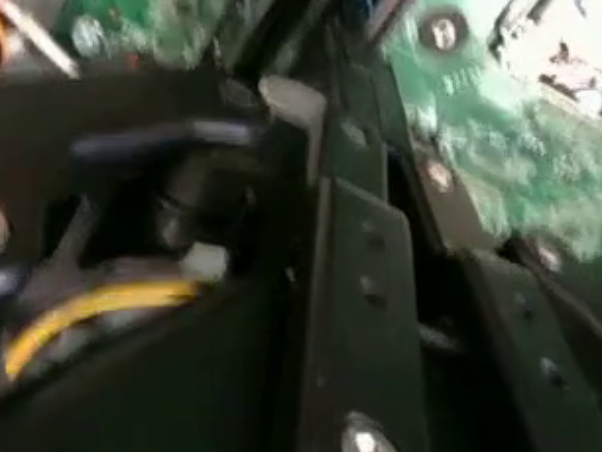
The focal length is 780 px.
> Is point column 286, row 299 nearer the camera than point column 199, row 189, or is it the reverse?
Point column 286, row 299.
> Is point column 394, row 81 nearer the camera than point column 193, row 207 is? Return a boolean.
False
> If you stretched a string from point column 193, row 207 straight to point column 469, row 260, how long would it be?
4 centimetres.
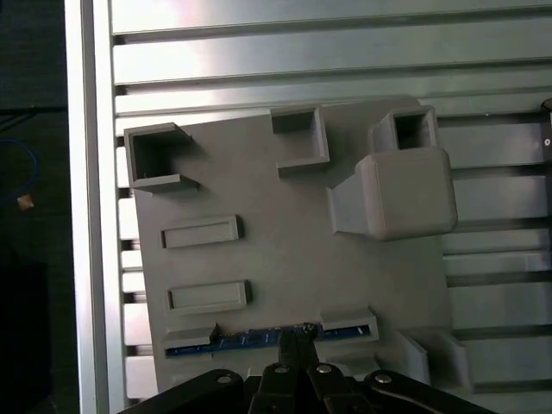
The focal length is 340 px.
> Is point column 366, row 197 nearer the camera than point column 448, row 15, or is it the reverse?
Point column 366, row 197.
> Is point column 53, row 249 nearer the camera than point column 492, row 87 is? Return a boolean.
False
> If you stretched a string from point column 486, row 357 straight to point column 53, row 249, how long would it be?
122 centimetres.
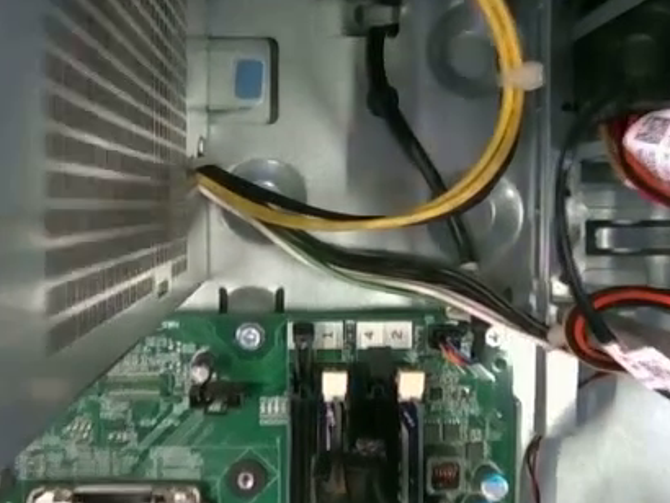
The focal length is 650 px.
> Is point column 180, row 67 nearer the camera than point column 142, row 356, or is it the reverse?
Point column 180, row 67.
> Is point column 92, row 54 nearer the camera than point column 404, row 302 is? Return a boolean.
True
> If you stretched a string from point column 92, row 54 straight to point column 180, row 67, how long would it be?
7 centimetres.
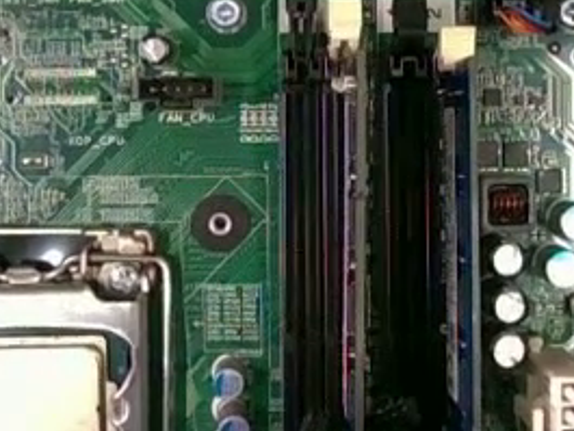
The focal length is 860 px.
> If you stretched a string from point column 518, row 254 straight to point column 102, row 289, how long would it be?
8 centimetres.
